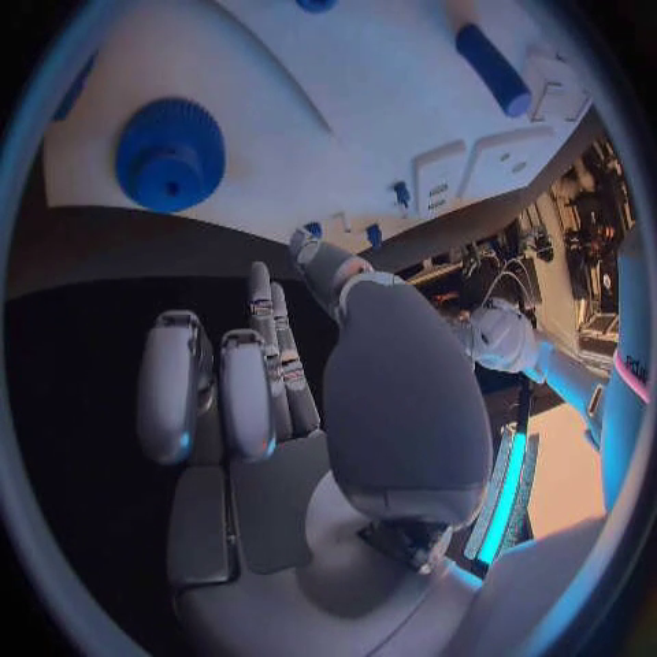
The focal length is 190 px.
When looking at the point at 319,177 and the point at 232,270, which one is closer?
the point at 319,177

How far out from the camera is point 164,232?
0.390 ft

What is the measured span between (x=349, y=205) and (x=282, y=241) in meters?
0.085

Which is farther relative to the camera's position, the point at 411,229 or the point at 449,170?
the point at 411,229

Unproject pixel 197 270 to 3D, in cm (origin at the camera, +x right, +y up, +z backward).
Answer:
(-16.4, 6.1, -20.5)

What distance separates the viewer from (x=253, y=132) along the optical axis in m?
0.076

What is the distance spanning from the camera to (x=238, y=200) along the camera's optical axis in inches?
4.84

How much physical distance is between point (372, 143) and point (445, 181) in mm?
109

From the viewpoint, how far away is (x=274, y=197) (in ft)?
0.446

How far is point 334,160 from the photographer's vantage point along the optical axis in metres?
0.117

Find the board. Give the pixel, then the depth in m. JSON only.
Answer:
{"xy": [371, 123], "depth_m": 0.089}

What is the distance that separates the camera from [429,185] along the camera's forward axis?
0.156 metres

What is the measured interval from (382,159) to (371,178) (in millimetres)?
23

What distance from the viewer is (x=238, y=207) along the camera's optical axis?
13.0cm

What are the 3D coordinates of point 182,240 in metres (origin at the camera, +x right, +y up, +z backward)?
(-0.137, 0.069, -0.142)

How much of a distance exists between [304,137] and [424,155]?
0.359 feet

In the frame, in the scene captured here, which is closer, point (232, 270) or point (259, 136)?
point (259, 136)

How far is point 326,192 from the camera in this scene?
0.150 meters
